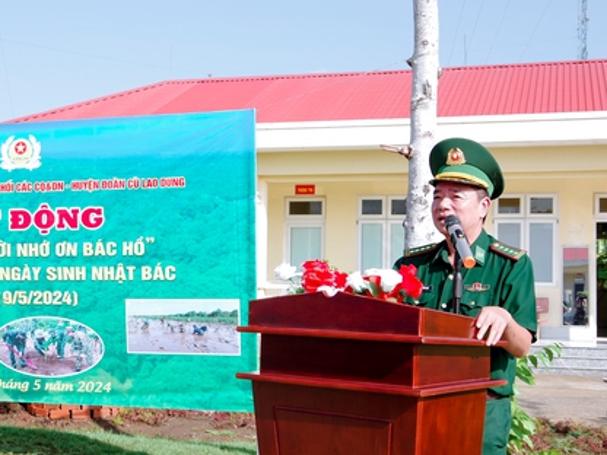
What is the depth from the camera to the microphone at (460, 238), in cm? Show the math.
Edges: (449, 215), (471, 268)
Physical span across the line of sight ~ 15.7 cm
Span in pixels = sqrt((471 - 449)**2 + (268 - 215)**2) = 57 px
Focal length ~ 910 px
Distance from the camera = focal length * physical span / span in pixels = 910 * 15.7 / 57 = 250.6 cm
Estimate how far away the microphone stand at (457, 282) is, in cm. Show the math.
Edges: (458, 252), (456, 313)
Physical span across the line of sight ~ 17.6 cm
Span in pixels = sqrt((458 - 456)**2 + (313 - 252)**2) = 61 px
Distance from the camera = focal length * physical span / span in pixels = 910 * 17.6 / 61 = 262.6 cm
